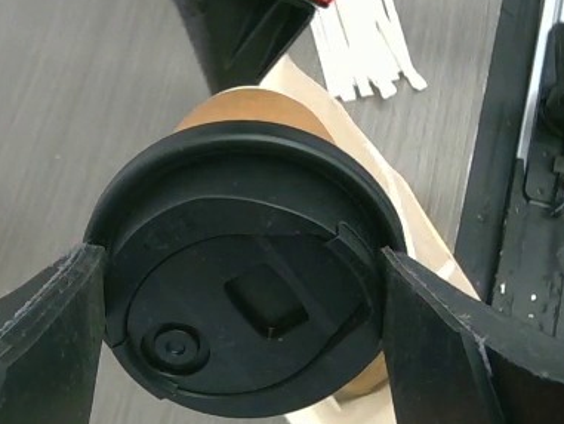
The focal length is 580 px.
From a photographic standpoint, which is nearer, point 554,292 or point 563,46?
point 563,46

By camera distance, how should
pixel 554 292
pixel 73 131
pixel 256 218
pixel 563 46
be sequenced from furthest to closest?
pixel 73 131 → pixel 554 292 → pixel 563 46 → pixel 256 218

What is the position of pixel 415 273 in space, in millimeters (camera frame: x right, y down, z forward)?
(27, 12, 120)

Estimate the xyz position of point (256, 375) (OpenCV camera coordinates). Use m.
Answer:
(-0.007, 0.042, 0.152)

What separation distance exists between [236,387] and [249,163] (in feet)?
0.19

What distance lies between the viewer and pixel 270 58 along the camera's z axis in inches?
12.34

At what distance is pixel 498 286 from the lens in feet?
1.87

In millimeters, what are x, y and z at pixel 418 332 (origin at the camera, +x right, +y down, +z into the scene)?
(25, 22, 108)

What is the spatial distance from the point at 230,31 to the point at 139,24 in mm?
422

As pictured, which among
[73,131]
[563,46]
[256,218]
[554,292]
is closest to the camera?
[256,218]

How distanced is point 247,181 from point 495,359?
0.07m

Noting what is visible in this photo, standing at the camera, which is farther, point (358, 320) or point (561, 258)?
point (561, 258)

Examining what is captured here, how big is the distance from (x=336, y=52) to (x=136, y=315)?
21.05 inches

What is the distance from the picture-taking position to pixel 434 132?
0.61 meters

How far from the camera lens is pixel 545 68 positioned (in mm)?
610

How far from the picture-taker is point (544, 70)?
609 millimetres

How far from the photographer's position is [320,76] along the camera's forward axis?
0.63 meters

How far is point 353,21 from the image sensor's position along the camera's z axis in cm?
63.6

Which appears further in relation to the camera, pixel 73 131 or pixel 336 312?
pixel 73 131

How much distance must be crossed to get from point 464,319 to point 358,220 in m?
0.05

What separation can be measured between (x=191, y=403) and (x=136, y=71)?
559mm

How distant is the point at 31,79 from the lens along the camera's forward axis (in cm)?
66.3

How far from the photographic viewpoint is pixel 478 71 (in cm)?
62.1
